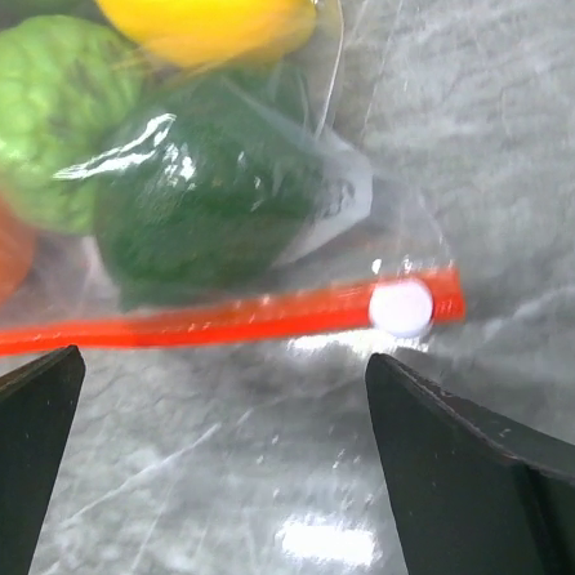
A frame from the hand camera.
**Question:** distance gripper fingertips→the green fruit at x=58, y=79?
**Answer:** 99 mm

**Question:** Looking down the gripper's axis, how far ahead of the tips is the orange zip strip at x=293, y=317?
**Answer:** 26 mm

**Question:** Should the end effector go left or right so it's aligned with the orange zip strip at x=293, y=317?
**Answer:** right

